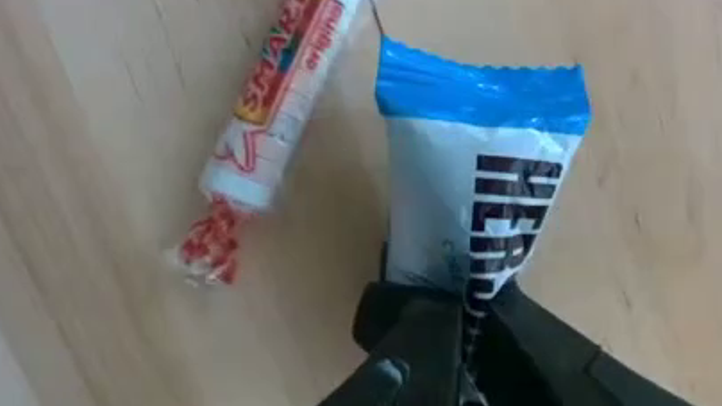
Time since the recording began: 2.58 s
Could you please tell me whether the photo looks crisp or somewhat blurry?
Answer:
The photo looks somewhat blurry, with soft edges and little fine detail.
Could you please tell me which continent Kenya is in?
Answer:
Kenya is in Africa.
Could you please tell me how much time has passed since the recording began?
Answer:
2.58 s
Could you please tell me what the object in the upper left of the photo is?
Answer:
It is a roll of Smarties candy in a twisted wrapper.
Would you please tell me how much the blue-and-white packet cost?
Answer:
I can't tell what it cost from the photo.
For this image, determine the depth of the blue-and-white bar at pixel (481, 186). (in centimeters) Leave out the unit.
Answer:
8.1
